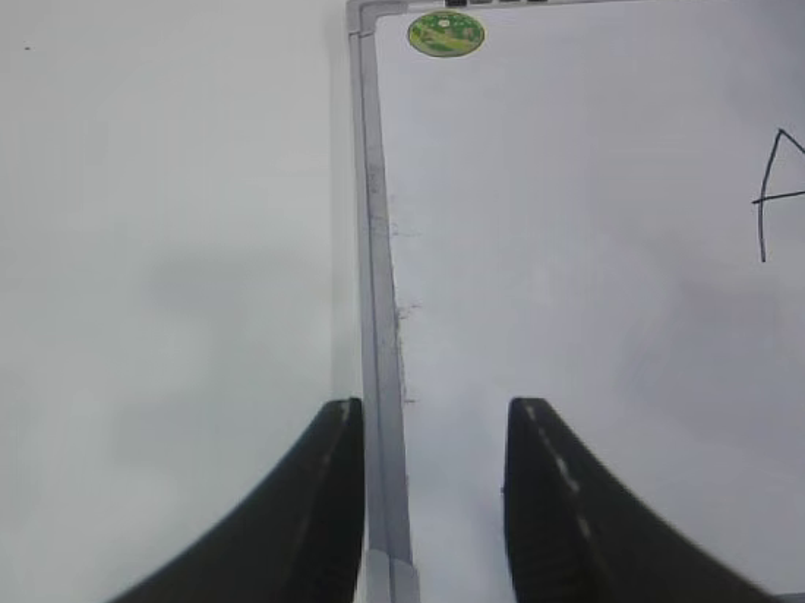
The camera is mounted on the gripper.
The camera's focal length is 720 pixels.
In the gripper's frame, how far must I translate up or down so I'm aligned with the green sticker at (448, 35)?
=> The gripper should go 0.041 meters up.
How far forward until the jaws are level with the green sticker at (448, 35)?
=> 0.445 meters forward.
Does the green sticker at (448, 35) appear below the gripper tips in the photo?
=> No.
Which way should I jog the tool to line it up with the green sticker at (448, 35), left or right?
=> Right, no doubt.
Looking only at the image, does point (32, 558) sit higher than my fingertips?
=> No.
